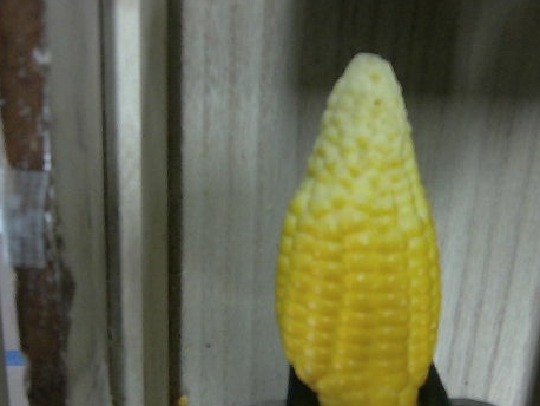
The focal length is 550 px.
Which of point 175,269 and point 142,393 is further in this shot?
point 175,269

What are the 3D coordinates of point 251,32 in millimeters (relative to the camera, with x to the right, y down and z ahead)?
(-6, -52, 166)

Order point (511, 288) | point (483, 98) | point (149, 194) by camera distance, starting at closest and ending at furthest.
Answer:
1. point (149, 194)
2. point (483, 98)
3. point (511, 288)

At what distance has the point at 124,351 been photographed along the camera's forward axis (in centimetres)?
15.2

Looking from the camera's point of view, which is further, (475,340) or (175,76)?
(475,340)

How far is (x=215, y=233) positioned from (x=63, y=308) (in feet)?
0.239

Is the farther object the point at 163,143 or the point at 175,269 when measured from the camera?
the point at 175,269

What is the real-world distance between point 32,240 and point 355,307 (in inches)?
2.56

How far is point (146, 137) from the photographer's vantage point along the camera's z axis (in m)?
0.143

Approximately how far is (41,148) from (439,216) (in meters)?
0.131

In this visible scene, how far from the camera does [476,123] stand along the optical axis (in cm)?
17.7

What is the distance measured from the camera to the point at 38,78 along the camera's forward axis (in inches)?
3.96

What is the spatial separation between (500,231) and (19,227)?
0.498 feet

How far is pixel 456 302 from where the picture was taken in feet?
0.644

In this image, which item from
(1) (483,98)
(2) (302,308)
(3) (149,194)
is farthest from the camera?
(1) (483,98)

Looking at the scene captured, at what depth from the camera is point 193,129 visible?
173 mm

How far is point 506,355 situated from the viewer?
0.666ft

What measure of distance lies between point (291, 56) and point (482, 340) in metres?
0.126

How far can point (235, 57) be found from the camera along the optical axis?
16.8 centimetres

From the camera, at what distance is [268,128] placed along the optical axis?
175mm

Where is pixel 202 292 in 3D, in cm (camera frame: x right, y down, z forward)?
(-2.3, 3.0, 19.0)

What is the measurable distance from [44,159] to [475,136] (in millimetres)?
134

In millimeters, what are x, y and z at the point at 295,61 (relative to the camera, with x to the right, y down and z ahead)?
(8, -44, 170)
